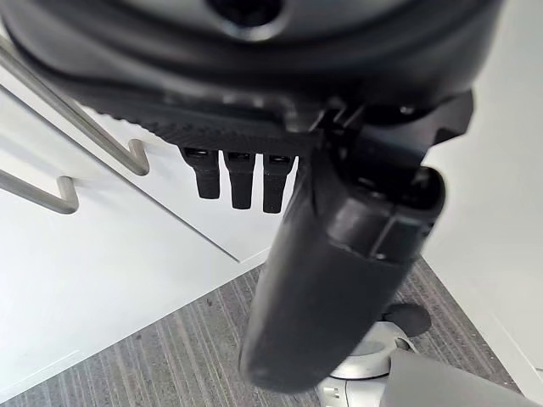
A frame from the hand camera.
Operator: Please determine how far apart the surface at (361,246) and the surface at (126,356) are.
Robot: 31.7 inches
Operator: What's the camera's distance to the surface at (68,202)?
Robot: 8.7 inches
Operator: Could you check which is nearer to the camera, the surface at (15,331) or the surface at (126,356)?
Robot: the surface at (15,331)
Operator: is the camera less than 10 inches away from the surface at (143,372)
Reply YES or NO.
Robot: NO
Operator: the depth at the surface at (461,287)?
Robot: 22.4 inches
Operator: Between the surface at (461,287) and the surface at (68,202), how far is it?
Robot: 27.4 inches
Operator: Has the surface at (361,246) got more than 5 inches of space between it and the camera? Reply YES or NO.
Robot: NO
